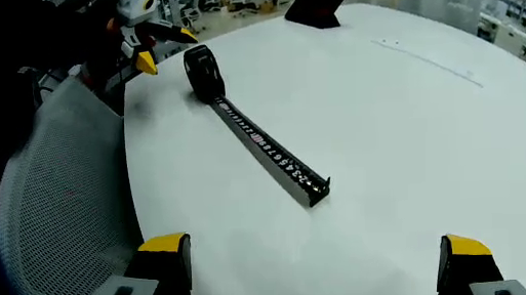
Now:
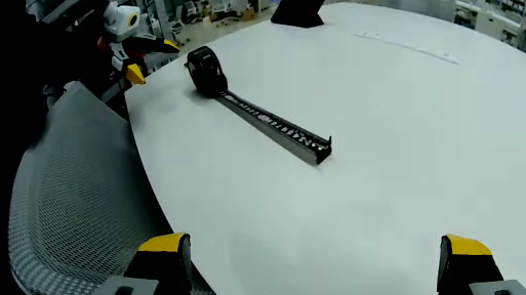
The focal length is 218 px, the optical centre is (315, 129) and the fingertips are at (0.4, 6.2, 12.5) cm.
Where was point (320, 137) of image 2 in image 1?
[317, 175]
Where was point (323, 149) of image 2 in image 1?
[319, 190]
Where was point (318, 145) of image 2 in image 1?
[314, 185]
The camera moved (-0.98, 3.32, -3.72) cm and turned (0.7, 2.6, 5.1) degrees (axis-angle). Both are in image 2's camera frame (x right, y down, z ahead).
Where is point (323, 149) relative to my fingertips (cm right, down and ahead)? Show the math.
Match in image 1: (319, 190)
Lens distortion: small
Without the rotation = (319, 190) rotated by (-0.7, -2.6, -5.1) degrees = (315, 193)
Parallax in y = 193 - 149 = 44 px
Pixels from centre = 193 - 129 = 64 px
Depth = (focal length * move down - pixels from centre * move ahead) / parallax = (218 * 3.32 - 64 * (-3.72)) / 44 = (723.76 - (-238.08)) / 44 = 961.84 / 44 = 21.9 cm
Right of the camera = (x - centre x) * depth / focal length = (323 - 315) * 21.9 / 218 = 0.8 cm
Down from the camera = (y - centre y) * depth / focal length = (149 - 129) * 21.9 / 218 = 2.0 cm
From the fingertips = (right, down, depth) - fingertips = (0.8, 2.0, 21.9) - (0.4, 6.2, 12.5) = (0.4, -4.2, 9.4) cm
Between the fingers? no
